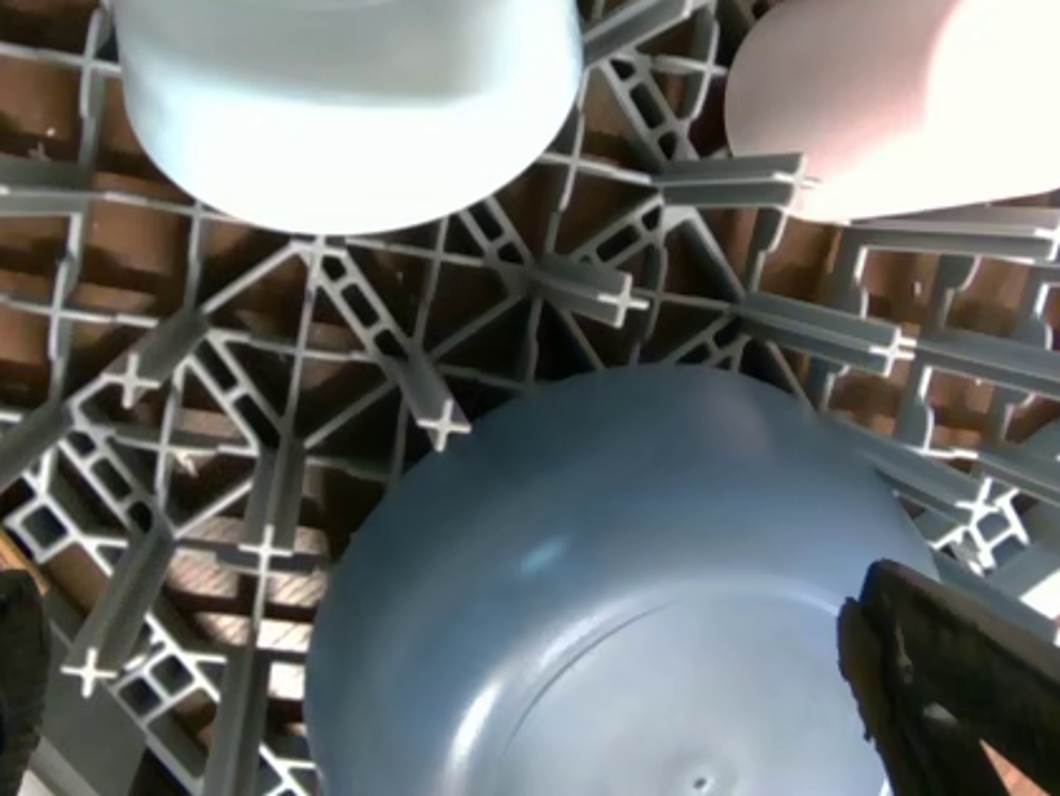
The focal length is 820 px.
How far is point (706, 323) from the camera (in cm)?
28.6
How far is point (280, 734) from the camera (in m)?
0.301
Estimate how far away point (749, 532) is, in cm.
19.8
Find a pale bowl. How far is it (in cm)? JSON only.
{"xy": [346, 41], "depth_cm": 16.0}
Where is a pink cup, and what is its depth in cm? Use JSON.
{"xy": [945, 76], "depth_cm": 18.6}
